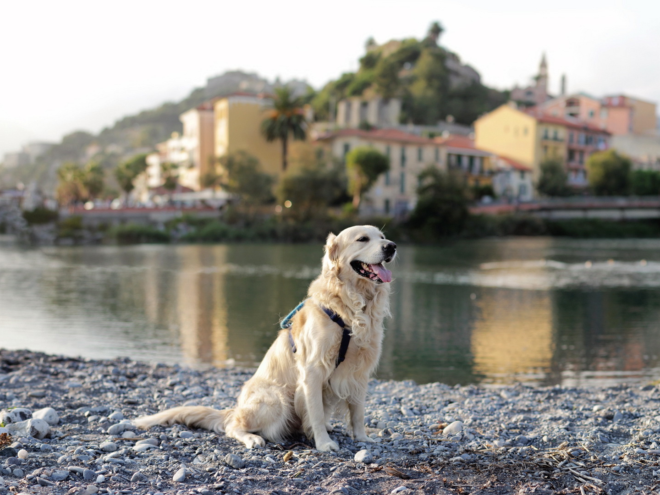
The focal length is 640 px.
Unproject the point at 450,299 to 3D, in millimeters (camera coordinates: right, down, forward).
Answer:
(4081, 1771, 21366)

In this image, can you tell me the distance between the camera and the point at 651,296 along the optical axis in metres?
22.2

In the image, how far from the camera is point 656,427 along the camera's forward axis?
558 cm

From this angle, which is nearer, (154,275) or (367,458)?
(367,458)

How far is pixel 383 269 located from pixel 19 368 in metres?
5.99

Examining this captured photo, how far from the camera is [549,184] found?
7523 centimetres

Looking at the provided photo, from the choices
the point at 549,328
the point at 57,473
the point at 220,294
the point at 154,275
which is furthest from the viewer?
the point at 154,275

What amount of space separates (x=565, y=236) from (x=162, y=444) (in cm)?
6647

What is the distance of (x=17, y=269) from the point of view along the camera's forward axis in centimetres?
3079

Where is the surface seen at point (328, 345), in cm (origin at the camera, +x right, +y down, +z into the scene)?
(-1, 73, 473)

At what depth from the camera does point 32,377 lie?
772 cm

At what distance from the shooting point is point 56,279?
26.7 metres

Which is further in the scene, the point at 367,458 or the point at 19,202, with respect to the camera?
the point at 19,202

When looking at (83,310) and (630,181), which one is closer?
(83,310)

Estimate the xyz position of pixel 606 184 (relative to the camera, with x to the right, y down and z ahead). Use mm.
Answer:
(33556, -7597, 75993)

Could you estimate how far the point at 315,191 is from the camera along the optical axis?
56.1 meters

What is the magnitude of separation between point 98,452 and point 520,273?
90.6ft

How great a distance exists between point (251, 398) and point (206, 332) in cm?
1042

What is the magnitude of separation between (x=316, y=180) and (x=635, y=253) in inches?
1038

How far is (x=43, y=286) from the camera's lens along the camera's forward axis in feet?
79.2

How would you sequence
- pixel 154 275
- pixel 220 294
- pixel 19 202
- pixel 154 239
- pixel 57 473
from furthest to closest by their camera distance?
pixel 19 202
pixel 154 239
pixel 154 275
pixel 220 294
pixel 57 473

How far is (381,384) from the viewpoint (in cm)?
875

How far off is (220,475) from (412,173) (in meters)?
68.9
